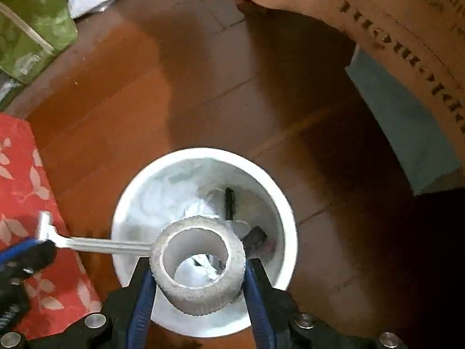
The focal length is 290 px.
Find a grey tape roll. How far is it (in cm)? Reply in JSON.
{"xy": [192, 236], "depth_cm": 12.7}
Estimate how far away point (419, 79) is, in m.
0.122
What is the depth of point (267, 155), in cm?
43.2
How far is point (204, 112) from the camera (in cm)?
46.5
